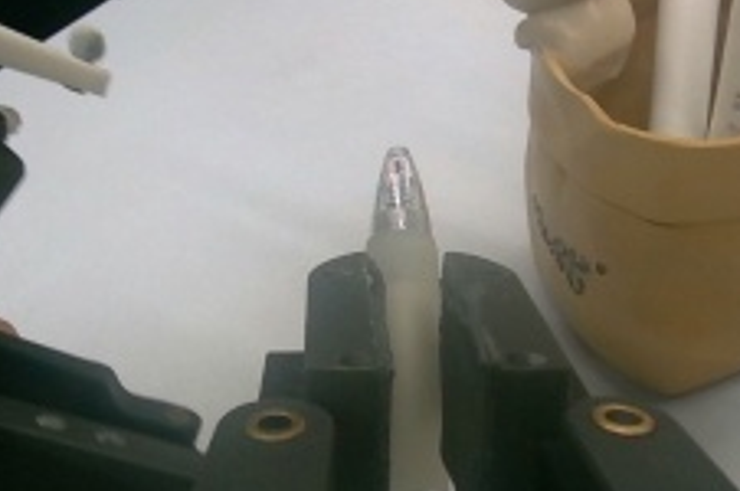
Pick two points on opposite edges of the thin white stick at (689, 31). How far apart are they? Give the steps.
Actual span ~ 1.2 cm
Edge pixels: (659, 29), (714, 34)
Apparent span = sqrt((714 - 659)**2 + (34 - 29)**2) = 55 px
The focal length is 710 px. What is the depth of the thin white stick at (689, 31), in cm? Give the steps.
Depth = focal length * actual span / apparent span = 710 * 1.2 / 55 = 15.5 cm
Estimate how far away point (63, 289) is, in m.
0.268
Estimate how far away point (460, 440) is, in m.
0.082
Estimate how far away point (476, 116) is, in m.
0.276
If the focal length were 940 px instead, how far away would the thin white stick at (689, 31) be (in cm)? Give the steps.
Depth = focal length * actual span / apparent span = 940 * 1.2 / 55 = 20.5 cm
